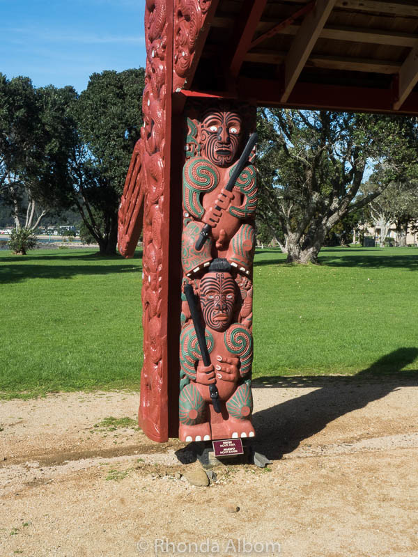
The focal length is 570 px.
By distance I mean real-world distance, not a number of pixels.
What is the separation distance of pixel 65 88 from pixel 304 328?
3533 cm

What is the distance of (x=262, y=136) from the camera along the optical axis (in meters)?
24.3

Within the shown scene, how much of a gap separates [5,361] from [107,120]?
27093 mm

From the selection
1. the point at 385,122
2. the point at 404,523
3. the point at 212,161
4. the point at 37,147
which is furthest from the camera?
the point at 37,147

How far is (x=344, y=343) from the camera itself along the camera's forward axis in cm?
1083

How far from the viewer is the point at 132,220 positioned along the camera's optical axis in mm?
5426

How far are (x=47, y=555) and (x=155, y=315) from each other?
1966 millimetres

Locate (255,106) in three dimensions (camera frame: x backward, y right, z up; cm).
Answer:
(-474, 38, 142)

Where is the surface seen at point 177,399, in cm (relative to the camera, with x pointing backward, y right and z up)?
(-494, -27, -104)

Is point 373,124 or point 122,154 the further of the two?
point 122,154

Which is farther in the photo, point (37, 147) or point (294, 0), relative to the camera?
point (37, 147)

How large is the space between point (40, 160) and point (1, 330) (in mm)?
21218

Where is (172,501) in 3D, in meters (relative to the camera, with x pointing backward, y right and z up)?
(-4.14, -0.26, -1.62)

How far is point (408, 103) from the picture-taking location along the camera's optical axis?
5375 mm

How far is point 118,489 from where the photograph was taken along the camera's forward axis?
4.35 meters

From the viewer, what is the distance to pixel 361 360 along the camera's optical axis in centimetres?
943

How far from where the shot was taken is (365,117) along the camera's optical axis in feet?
71.9

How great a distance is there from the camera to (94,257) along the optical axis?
130ft

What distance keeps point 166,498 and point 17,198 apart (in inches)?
1454

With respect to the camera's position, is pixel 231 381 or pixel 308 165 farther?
pixel 308 165

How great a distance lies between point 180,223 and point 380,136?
1824 centimetres

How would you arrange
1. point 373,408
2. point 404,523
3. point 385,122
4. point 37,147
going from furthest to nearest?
point 37,147 > point 385,122 > point 373,408 > point 404,523

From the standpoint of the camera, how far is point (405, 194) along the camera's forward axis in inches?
2036
